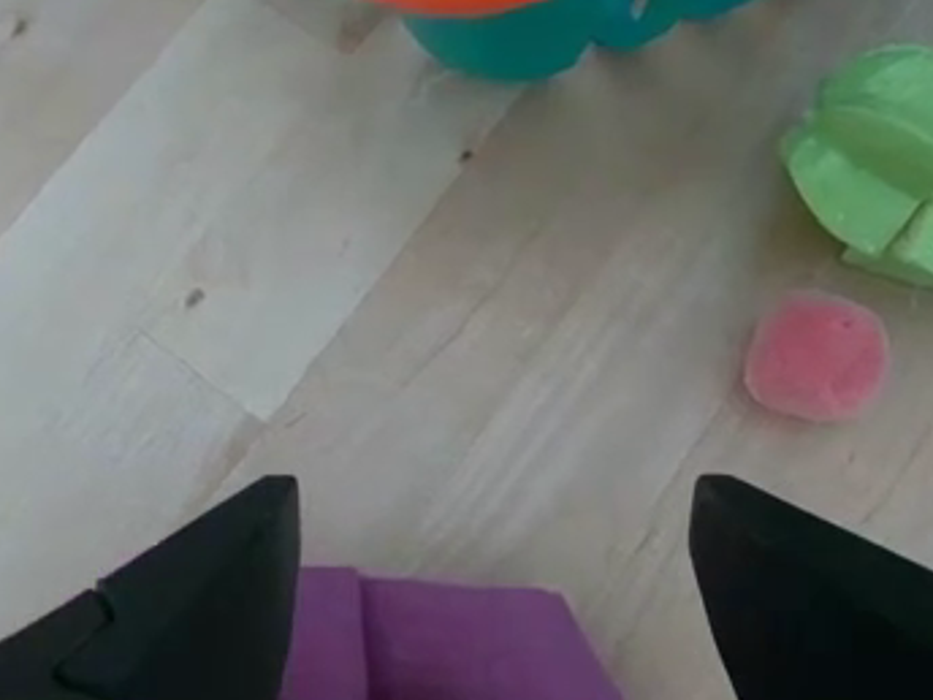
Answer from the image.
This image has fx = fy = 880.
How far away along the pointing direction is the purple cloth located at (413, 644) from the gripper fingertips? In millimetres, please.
71 mm forward.
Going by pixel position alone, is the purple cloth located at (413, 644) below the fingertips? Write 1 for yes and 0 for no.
1.
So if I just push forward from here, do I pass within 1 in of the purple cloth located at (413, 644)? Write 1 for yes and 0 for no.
0
